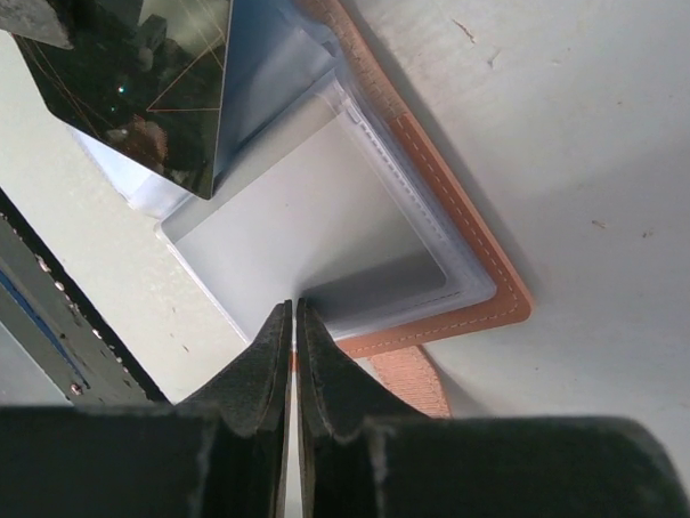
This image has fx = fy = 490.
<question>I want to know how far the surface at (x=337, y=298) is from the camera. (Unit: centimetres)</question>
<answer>It's 14.0 centimetres away.</answer>
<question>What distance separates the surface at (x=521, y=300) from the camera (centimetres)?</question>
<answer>Approximately 12.2 centimetres.</answer>
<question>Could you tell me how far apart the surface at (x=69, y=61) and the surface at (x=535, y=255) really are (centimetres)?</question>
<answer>Just about 11.6 centimetres.</answer>
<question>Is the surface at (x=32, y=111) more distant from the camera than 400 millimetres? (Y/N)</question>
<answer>N.</answer>
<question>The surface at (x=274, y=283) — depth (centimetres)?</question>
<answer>Approximately 14.9 centimetres.</answer>
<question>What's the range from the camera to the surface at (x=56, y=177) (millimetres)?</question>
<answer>About 197 millimetres from the camera.</answer>
